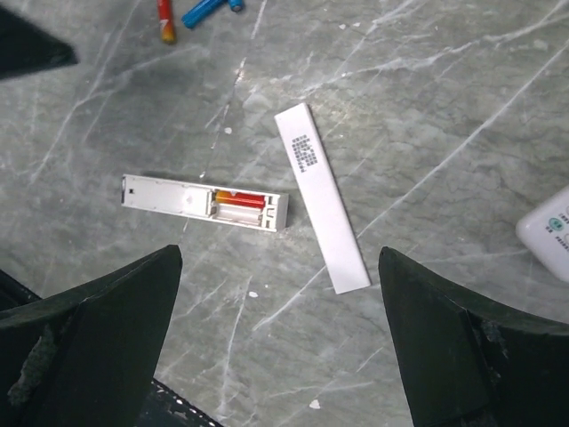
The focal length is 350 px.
Operator: Which is farther from the spot the photo was taken from, the slim white remote control at (169, 194) or the wider white remote at (551, 231)? Use a full sentence.
Robot: Measured from the camera, the farther of the slim white remote control at (169, 194) and the wider white remote at (551, 231) is the slim white remote control.
Operator: Which is farther from the spot the photo was taken from, pixel (145, 287) or pixel (398, 245)? Use a full sentence.
Robot: Measured from the camera, the farther of pixel (145, 287) and pixel (398, 245) is pixel (398, 245).
Operator: Which is farther from the spot the photo was taken from, pixel (285, 44) or pixel (194, 281)? Use a full sentence.
Robot: Measured from the camera, the farther of pixel (285, 44) and pixel (194, 281) is pixel (194, 281).
Operator: Which is farther from the spot the photo was taken from, pixel (116, 229) or pixel (174, 296)? Use a full sentence.
Robot: Measured from the camera, the farther of pixel (116, 229) and pixel (174, 296) is pixel (116, 229).
Operator: Pixel (161, 203) is how far from the camera, in millimetres? Use a full sentence.
Robot: Seen from the camera, pixel (161, 203) lies at a depth of 299 mm.
